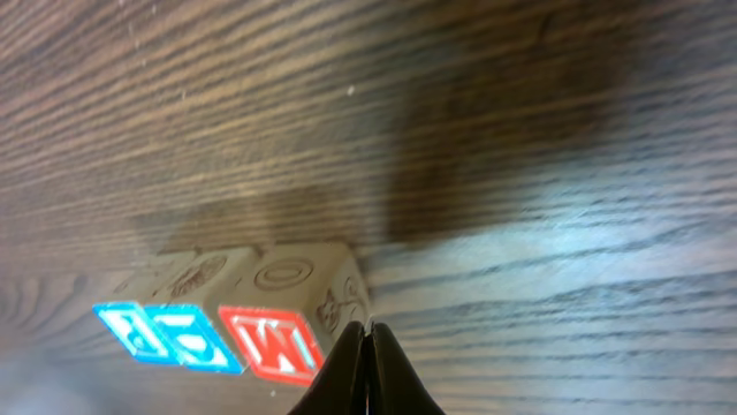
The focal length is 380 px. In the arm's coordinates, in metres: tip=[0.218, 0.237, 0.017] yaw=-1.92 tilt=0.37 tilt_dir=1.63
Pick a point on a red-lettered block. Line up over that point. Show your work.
Red-lettered block: pixel (272, 334)
Where the gripper would land: (393, 274)
Offset right in the image ≈ -0.025 m
Offset up in the image ≈ -0.006 m
Image right, in the arm's axes = (cos(yaw), sin(yaw)) = (cos(-1.92), sin(-1.92)) = (-0.342, -0.940)
Image up, in the arm's axes = (-sin(yaw), cos(yaw)) = (0.940, -0.342)
Move = offset right * image right + offset up * image up = -0.025 * (-0.342, -0.940) + (-0.006) * (0.940, -0.342) = (0.003, 0.026) m
Goal = tip + move = (0.218, 0.237) + (0.003, 0.026) = (0.221, 0.263) m
Distance to move = sqrt(0.003^2 + 0.026^2) = 0.026 m
Lined up before the move (within 0.02 m)? 0.026 >= 0.02, so no
